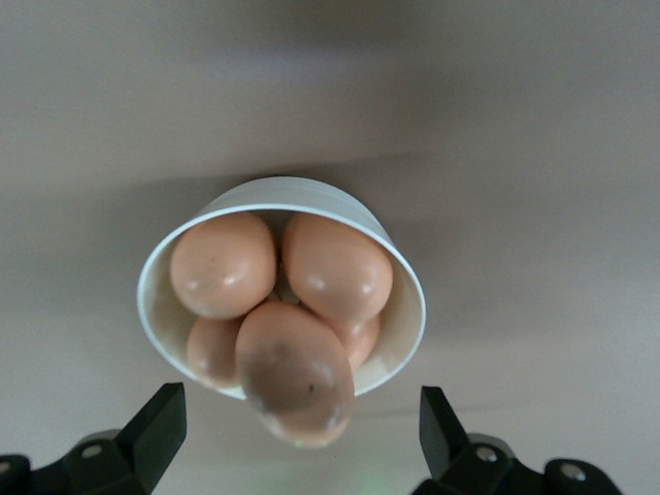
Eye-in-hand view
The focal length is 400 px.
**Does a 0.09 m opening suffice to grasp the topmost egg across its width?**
yes

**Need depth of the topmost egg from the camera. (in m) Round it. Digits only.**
0.14

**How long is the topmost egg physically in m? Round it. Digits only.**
0.06

